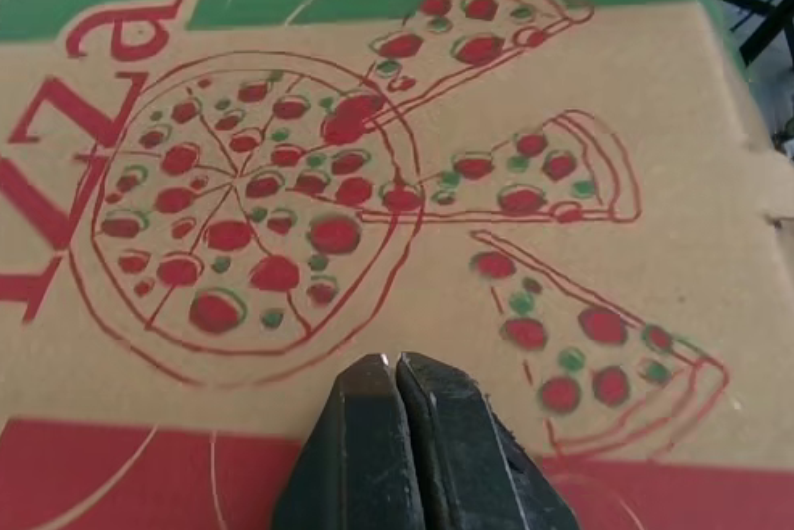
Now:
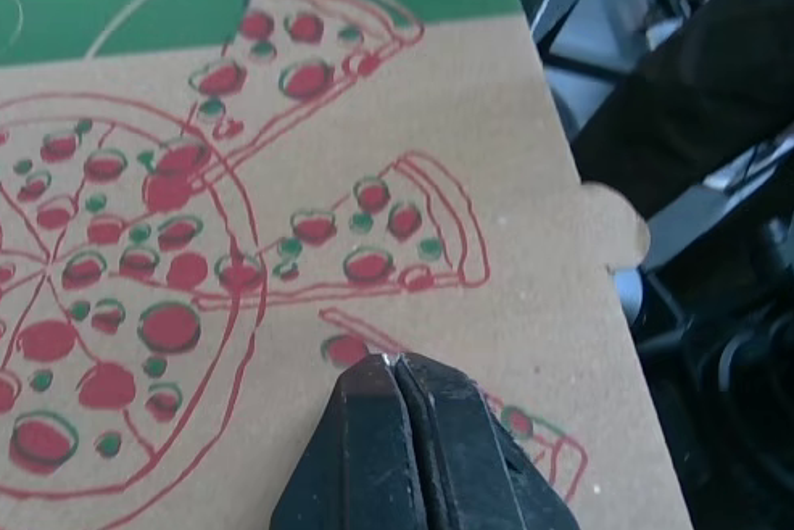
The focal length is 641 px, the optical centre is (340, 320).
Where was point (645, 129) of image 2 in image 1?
hidden
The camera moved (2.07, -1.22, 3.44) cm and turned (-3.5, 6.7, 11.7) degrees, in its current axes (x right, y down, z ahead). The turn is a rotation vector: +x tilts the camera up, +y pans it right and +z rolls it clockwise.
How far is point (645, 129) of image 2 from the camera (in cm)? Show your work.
In image 1: hidden, so can't triangulate
Depth: about 85.6 cm
